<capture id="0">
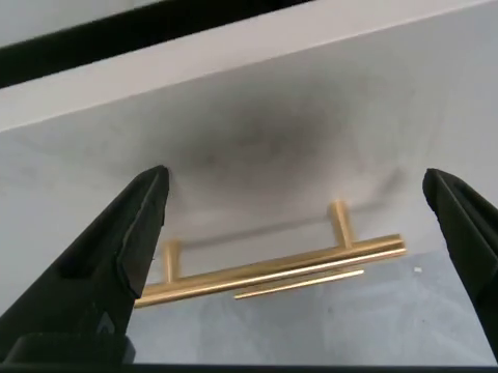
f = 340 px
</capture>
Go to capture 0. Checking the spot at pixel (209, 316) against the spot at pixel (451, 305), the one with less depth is the spot at pixel (451, 305).
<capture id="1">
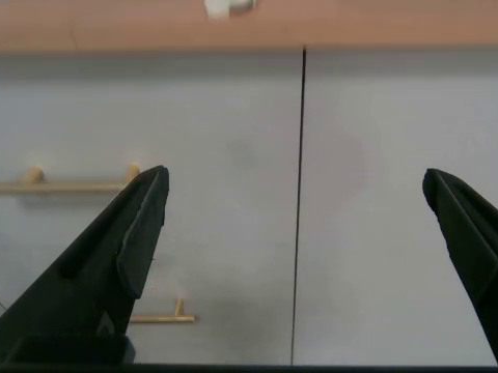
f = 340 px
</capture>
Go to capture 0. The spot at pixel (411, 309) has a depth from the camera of 22.1 in.
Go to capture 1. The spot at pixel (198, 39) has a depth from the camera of 9.7 in.
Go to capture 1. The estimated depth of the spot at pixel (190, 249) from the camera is 17.4 in.
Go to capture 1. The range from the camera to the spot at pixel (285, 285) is 19.9 in.
